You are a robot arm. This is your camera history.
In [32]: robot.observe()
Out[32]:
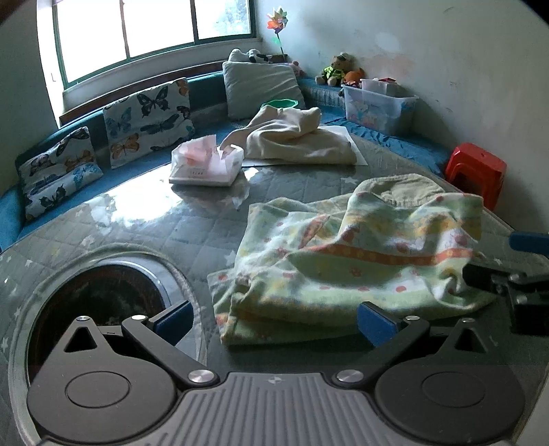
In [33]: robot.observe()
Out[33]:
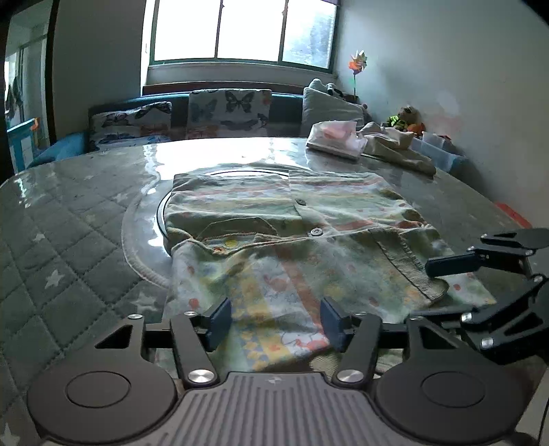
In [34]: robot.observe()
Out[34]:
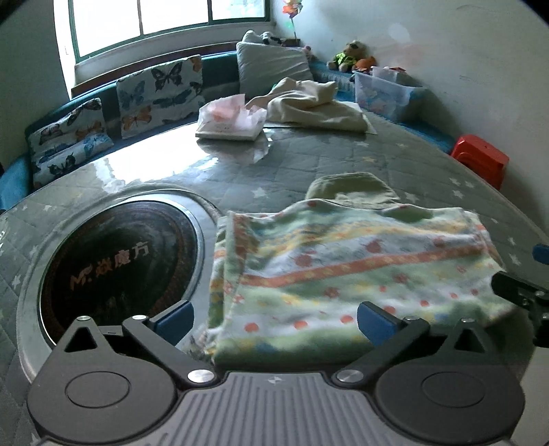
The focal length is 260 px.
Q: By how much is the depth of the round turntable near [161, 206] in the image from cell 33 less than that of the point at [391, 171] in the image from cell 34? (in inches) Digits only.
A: 2.2
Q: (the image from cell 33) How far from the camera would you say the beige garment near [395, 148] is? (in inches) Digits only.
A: 23.2
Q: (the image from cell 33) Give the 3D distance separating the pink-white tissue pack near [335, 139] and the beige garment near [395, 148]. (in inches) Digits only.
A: 7.7
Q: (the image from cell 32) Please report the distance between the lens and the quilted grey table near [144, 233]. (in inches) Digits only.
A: 13.0
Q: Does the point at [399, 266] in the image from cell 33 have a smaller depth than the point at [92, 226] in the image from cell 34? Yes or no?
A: yes
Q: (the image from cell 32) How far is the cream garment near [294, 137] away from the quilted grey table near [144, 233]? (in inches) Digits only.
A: 12.7
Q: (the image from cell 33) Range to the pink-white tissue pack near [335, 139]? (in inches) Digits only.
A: 20.6
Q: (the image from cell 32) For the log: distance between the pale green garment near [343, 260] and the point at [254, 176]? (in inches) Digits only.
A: 9.6
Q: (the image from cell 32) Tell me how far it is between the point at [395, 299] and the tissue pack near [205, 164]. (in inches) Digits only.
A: 13.1
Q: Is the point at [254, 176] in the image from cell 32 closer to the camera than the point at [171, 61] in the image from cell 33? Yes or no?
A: yes
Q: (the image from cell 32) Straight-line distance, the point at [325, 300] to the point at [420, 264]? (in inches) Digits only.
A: 4.5
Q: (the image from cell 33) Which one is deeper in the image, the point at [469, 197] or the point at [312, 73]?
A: point at [312, 73]
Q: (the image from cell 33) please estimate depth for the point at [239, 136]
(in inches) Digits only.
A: 67.1
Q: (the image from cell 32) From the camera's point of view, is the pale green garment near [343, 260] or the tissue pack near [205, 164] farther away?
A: tissue pack
